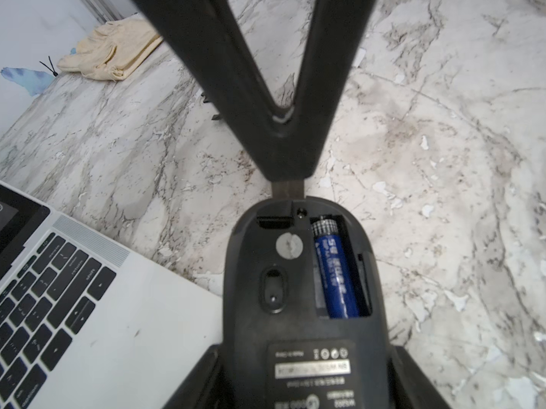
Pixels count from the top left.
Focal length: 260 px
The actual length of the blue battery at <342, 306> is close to 3 centimeters.
